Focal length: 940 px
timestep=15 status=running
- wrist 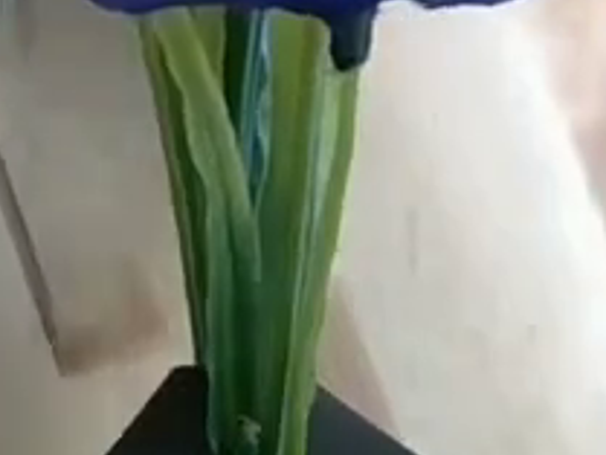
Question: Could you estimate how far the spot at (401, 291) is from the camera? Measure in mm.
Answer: Estimated at 145 mm.

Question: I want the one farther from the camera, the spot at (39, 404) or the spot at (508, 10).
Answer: The spot at (508, 10), I'd say.

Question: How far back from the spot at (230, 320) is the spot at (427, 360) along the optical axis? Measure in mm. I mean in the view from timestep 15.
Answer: About 50 mm further away.

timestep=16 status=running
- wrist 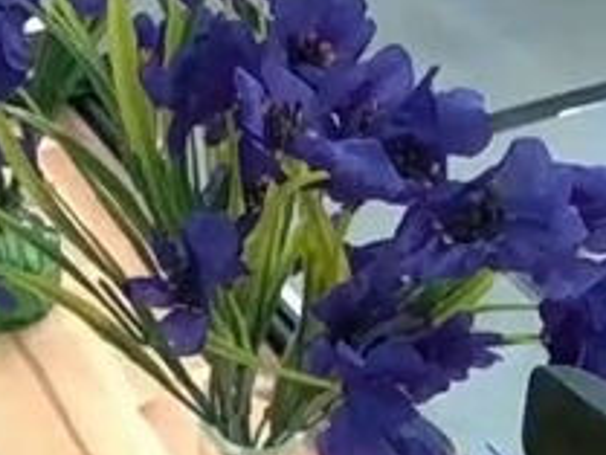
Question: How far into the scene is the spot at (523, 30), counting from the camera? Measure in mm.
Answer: Maybe 2796 mm.

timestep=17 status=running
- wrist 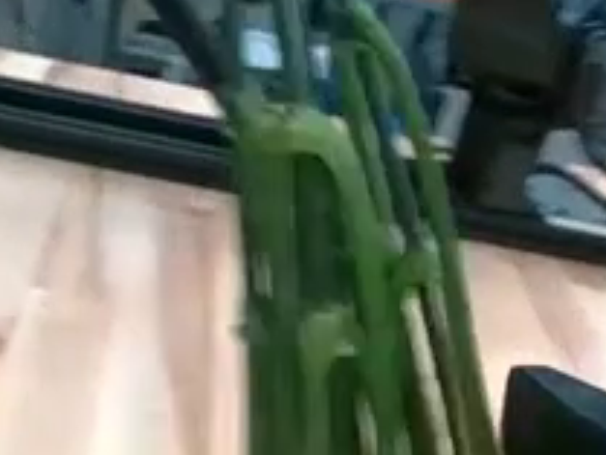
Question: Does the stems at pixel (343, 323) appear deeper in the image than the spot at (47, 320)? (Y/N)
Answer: N

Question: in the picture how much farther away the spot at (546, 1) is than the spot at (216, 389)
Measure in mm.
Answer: Roughly 135 mm farther from the camera.

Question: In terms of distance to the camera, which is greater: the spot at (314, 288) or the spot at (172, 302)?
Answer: The spot at (172, 302), it's more distant.

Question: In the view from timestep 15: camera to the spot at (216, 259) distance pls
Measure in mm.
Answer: The depth is 94 mm.

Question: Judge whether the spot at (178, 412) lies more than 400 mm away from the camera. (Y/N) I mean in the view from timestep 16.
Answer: Y

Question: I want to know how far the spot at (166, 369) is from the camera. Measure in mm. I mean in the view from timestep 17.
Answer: 407 mm or so.

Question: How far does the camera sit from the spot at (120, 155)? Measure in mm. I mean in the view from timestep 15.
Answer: About 136 mm.

